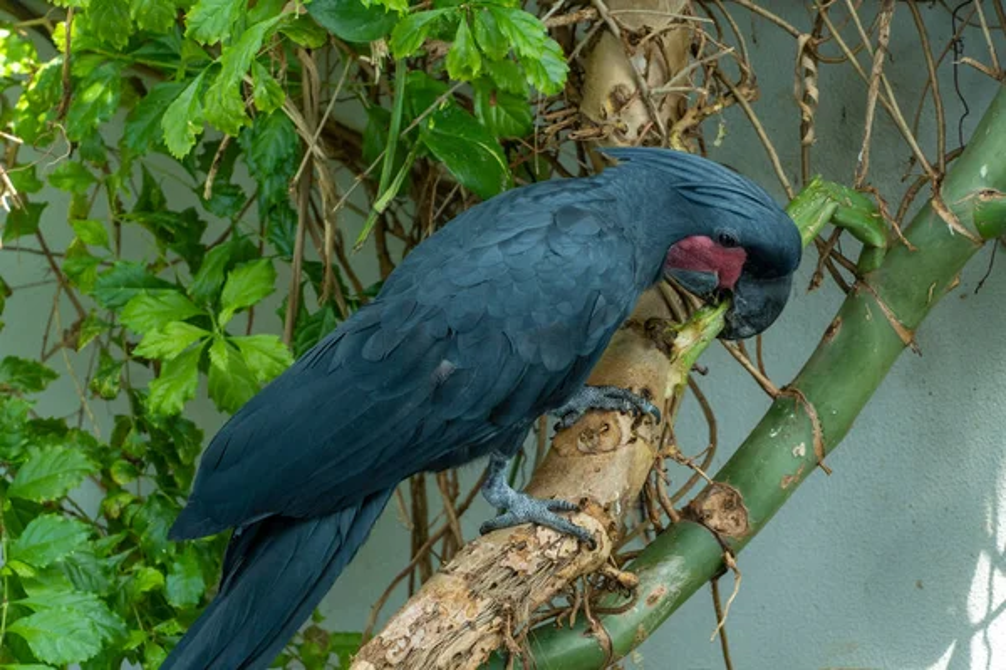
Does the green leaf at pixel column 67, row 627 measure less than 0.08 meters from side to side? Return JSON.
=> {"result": true}
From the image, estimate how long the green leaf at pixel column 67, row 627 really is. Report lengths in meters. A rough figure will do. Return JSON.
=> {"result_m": 0.08}
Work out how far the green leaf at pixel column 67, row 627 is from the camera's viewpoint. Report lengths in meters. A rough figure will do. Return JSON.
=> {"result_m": 1.11}
